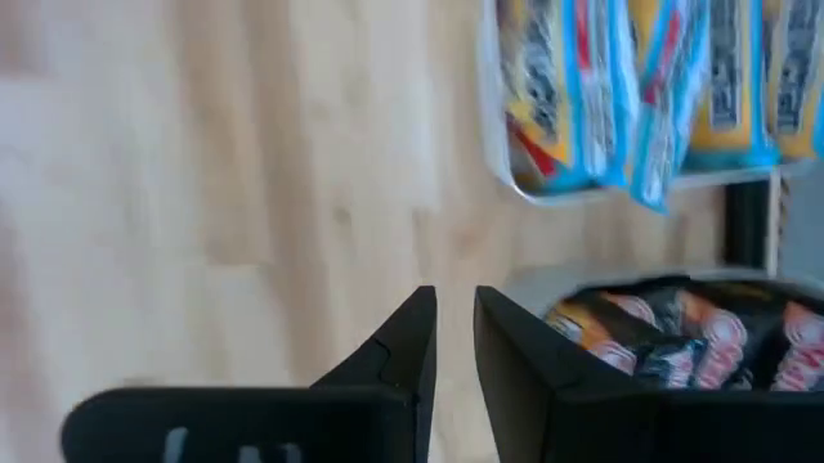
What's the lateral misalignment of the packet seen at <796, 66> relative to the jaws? Right by 19.5 centimetres.
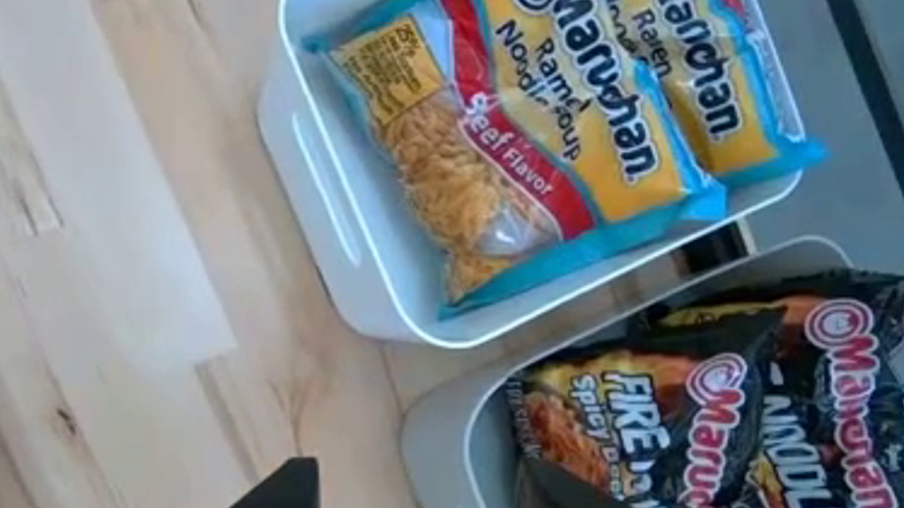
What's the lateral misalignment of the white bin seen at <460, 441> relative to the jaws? Right by 2.8 centimetres.
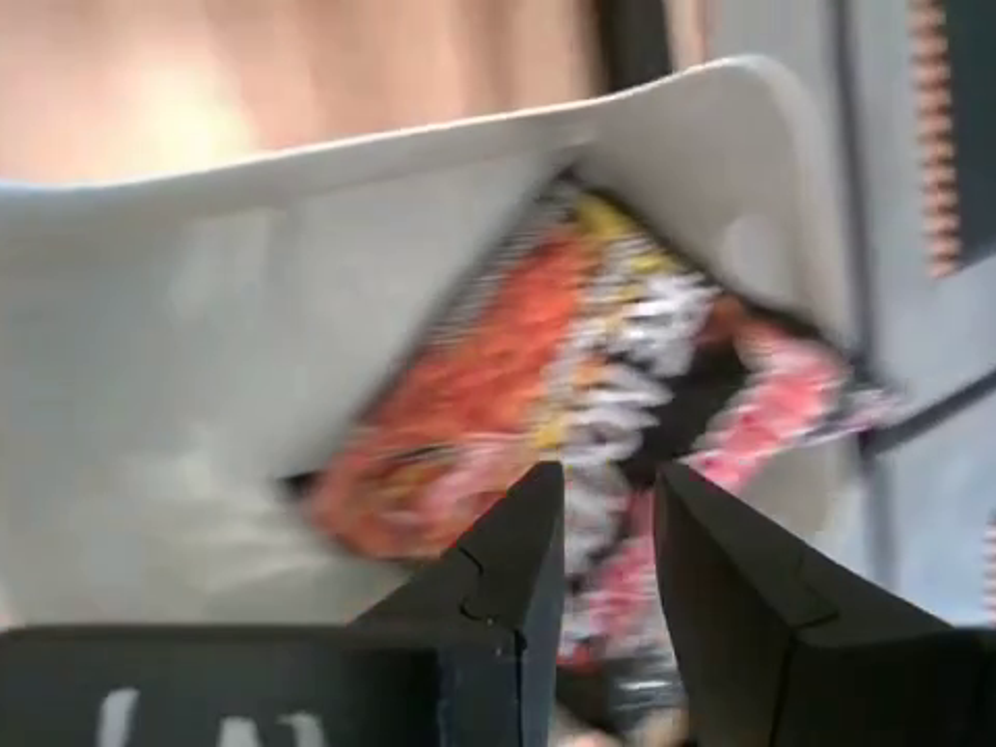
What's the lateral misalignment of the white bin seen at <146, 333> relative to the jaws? Left by 11.0 centimetres.
